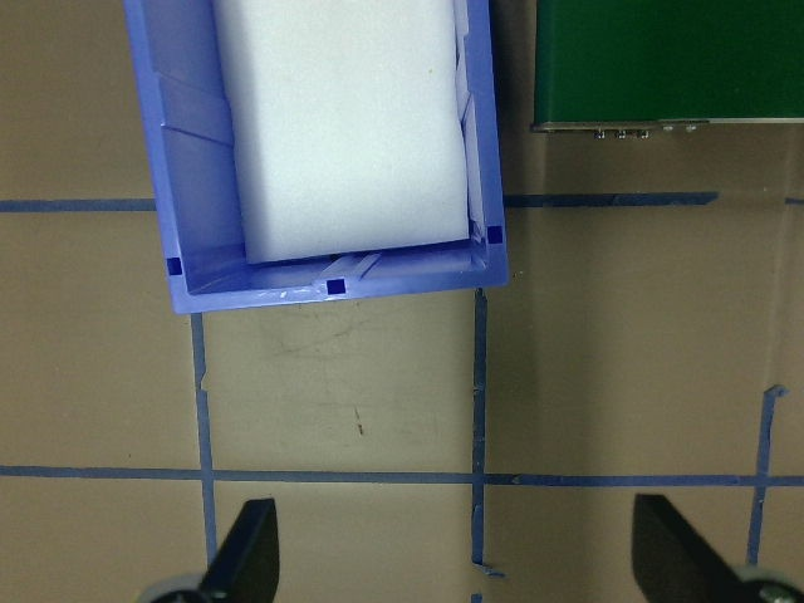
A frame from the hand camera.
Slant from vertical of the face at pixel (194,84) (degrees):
2°
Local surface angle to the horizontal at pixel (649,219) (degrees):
0°
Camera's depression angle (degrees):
79°
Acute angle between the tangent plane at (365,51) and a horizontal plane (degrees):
2°
